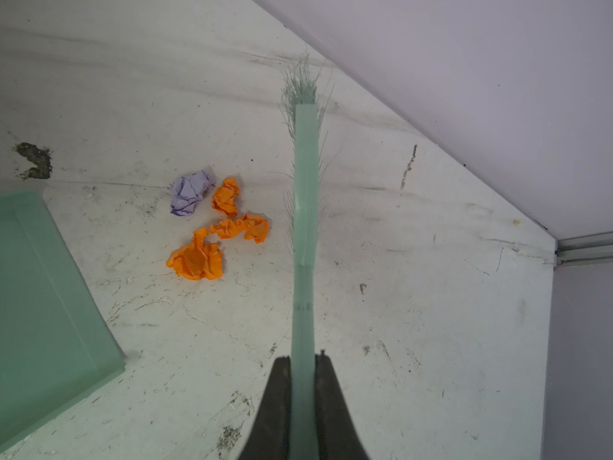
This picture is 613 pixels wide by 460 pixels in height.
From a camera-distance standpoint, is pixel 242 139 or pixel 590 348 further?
pixel 590 348

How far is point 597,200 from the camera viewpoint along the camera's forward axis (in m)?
0.367

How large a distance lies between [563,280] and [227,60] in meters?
0.597

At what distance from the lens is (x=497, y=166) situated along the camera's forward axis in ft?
1.265

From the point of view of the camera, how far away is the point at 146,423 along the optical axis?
18.9cm

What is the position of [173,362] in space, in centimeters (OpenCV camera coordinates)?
(-10.4, 9.7, 20.2)

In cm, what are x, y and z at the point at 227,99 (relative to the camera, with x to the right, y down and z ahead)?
(-8.3, -12.7, 26.3)

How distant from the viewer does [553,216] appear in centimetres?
41.9

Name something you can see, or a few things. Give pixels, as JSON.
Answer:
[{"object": "brush", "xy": [305, 199]}]

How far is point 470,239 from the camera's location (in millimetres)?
347

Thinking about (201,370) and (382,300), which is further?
(382,300)

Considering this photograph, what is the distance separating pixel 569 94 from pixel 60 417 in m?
0.527

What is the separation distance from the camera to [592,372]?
1.214ft

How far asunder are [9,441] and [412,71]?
481mm

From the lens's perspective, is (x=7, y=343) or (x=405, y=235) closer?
(x=7, y=343)

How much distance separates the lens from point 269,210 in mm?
255

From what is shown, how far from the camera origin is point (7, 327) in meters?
0.171

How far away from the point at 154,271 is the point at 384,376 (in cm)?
23.4
